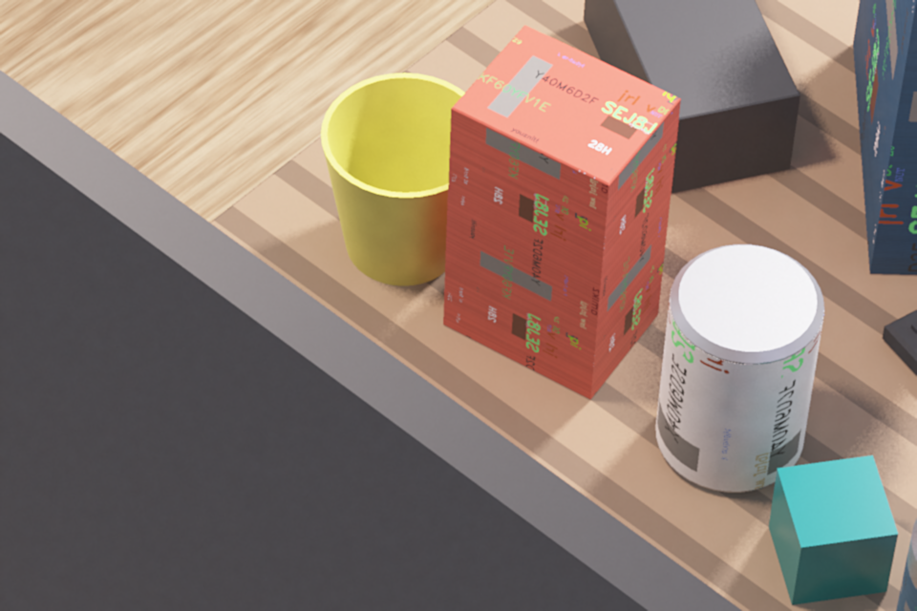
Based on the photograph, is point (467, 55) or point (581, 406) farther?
point (467, 55)

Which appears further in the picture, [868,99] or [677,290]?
[868,99]

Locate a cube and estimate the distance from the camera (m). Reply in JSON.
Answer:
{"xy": [832, 530], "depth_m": 1.788}

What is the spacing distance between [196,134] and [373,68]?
150mm

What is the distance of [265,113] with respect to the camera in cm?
284.5

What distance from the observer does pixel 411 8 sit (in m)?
2.920

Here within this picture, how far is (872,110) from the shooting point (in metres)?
1.960

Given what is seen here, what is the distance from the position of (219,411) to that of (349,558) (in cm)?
6.7

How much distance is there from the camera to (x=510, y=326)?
189.1 cm

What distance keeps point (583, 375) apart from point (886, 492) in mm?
162

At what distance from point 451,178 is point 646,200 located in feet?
0.314

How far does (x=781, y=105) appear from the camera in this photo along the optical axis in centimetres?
195.6

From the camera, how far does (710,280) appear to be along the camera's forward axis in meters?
1.804

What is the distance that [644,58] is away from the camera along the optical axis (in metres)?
1.967

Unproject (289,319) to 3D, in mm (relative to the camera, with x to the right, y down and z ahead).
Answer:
(-55, 5, 1233)

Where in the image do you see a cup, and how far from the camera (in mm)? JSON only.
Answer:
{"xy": [393, 156], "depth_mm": 1953}

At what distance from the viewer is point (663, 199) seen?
1852 mm

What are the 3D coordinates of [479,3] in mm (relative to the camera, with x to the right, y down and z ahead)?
(16, -235, 2925)
